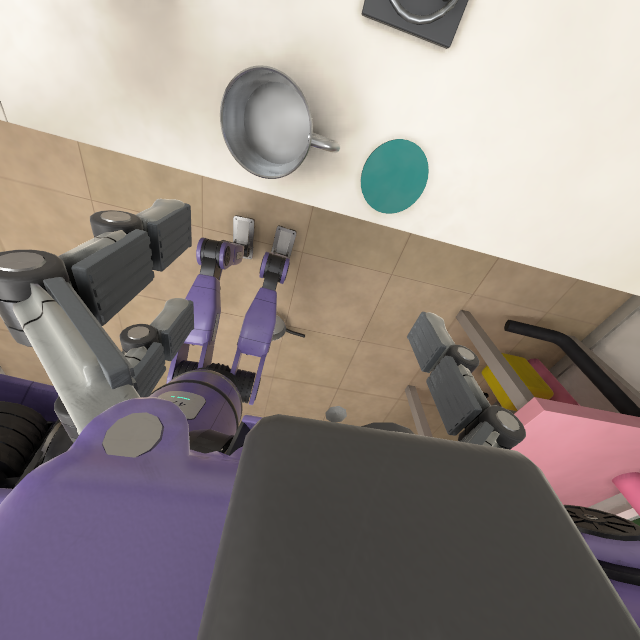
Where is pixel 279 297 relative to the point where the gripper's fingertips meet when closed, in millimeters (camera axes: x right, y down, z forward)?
(-229, -119, 1408)

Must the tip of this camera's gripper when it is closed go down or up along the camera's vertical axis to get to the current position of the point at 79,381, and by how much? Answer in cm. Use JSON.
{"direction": "down", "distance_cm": 2.3}

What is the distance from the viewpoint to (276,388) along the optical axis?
205.3 centimetres

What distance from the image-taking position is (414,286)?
1512 mm

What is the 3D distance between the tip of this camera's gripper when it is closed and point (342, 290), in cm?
139.2

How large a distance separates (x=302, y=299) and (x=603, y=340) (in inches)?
72.92

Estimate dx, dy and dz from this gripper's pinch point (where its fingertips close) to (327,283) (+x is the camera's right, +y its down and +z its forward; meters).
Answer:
(0.047, -0.193, 1.351)

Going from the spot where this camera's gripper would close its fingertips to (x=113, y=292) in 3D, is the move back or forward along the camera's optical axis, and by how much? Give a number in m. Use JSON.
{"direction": "back", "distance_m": 0.072}

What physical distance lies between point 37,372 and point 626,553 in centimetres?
288.7

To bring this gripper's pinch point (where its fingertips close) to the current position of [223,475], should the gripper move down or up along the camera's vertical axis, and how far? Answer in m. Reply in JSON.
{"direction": "down", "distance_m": 0.034}

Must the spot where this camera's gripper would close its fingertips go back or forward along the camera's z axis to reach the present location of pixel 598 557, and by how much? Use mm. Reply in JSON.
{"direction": "forward", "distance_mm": 26}

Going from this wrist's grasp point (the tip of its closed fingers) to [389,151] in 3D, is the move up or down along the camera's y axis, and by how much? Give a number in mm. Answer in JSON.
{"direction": "up", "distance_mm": 228}

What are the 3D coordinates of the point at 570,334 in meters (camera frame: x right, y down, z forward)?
(1.595, 0.092, 1.715)

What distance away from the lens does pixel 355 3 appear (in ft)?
0.99

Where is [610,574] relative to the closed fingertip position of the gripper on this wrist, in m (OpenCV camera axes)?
(0.192, 0.174, 0.019)

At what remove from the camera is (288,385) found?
203.1 cm

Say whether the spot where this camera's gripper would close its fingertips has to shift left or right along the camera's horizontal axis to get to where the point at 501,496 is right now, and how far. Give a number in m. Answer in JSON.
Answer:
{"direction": "right", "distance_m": 0.022}

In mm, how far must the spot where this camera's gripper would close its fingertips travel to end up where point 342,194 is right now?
328

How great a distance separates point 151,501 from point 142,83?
19.44 inches

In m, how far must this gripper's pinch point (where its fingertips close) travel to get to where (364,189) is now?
0.33
